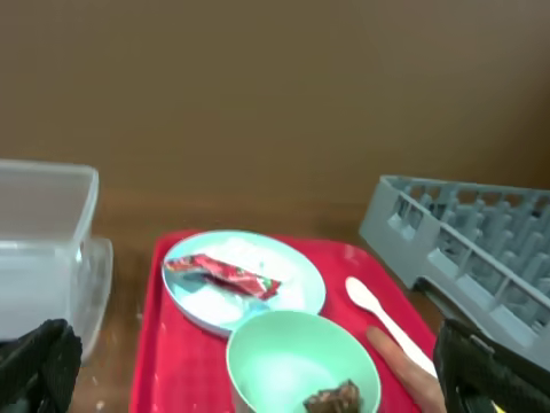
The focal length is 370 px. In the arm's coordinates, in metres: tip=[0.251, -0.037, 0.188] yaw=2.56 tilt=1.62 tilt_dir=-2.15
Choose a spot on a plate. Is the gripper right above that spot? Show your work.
Plate: pixel (213, 304)
Going straight down, the gripper lands: below the image
Error right in the image ≈ -0.014 m
Error up in the image ≈ 0.235 m
Image right, in the arm's axes = (cos(yaw), sin(yaw)) = (cos(2.56), sin(2.56)) = (-0.836, 0.549)
Image up, in the arm's axes = (-sin(yaw), cos(yaw)) = (-0.549, -0.836)
Move = error right × image right + error up × image up = -0.014 × (-0.836, 0.549) + 0.235 × (-0.549, -0.836) = (-0.117, -0.204) m
Goal = tip + move = (0.251, -0.037) + (-0.117, -0.204) = (0.134, -0.241) m
Distance to move = √((-0.117)² + (-0.204)²) = 0.235 m
Lined up (within 0.02 m)? 0.235 ≥ 0.02, so no
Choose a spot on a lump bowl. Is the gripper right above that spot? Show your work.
Lump bowl: pixel (290, 356)
Going straight down, the gripper lands: below the image
Error right in the image ≈ 0.062 m
Error up in the image ≈ 0.183 m
Image right, in the arm's axes = (cos(yaw), sin(yaw)) = (cos(2.56), sin(2.56)) = (-0.836, 0.549)
Image up, in the arm's axes = (-sin(yaw), cos(yaw)) = (-0.549, -0.836)
Move = error right × image right + error up × image up = 0.062 × (-0.836, 0.549) + 0.183 × (-0.549, -0.836) = (-0.152, -0.119) m
Goal = tip + move = (0.251, -0.037) + (-0.152, -0.119) = (0.099, -0.156) m
Distance to move = √((-0.152)² + (-0.119)²) = 0.193 m
Lined up (within 0.02 m)? 0.193 ≥ 0.02, so no
